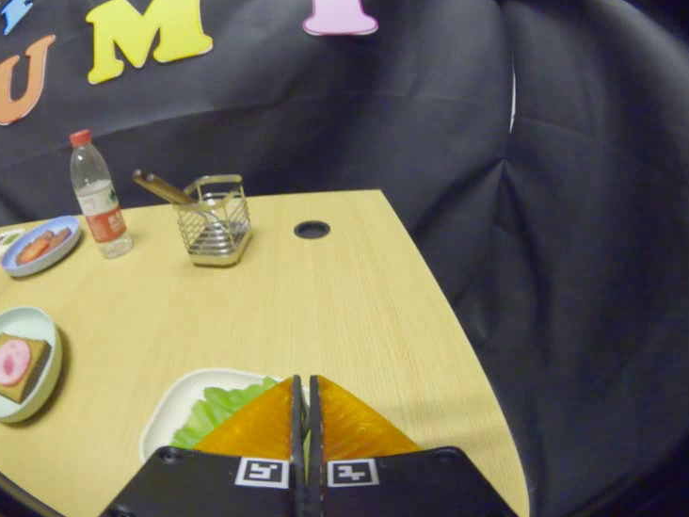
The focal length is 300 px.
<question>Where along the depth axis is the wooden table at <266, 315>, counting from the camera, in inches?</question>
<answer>Approximately 12.5 inches.</answer>
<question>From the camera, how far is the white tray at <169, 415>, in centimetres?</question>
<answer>Close to 18.2 centimetres.</answer>
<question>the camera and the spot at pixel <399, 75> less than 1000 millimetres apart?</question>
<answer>yes</answer>
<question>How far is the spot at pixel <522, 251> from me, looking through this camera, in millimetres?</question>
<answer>666 millimetres from the camera.</answer>
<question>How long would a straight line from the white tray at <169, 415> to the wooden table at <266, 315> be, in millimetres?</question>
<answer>Roughly 165 millimetres.</answer>
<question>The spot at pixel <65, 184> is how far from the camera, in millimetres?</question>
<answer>Somewhere near 558 millimetres.</answer>
